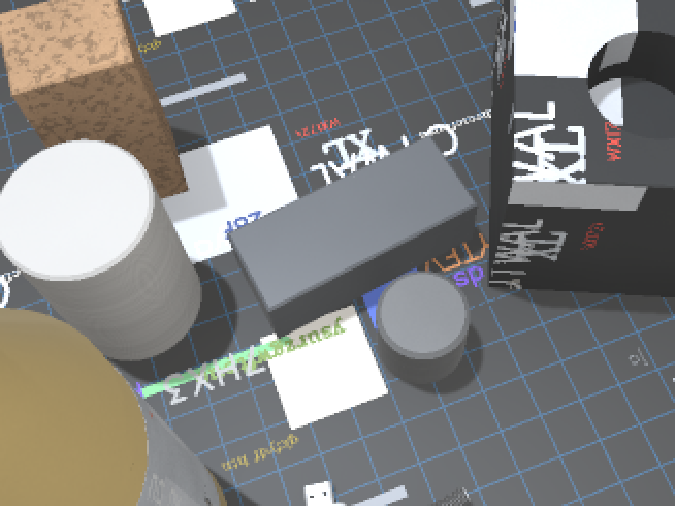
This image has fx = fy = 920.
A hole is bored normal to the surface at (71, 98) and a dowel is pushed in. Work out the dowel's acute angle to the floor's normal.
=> 90°
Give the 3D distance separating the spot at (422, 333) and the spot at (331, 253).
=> 4 cm
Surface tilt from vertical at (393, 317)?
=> 89°
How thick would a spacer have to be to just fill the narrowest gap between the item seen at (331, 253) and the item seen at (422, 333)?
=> 1 cm
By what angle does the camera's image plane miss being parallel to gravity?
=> 65°
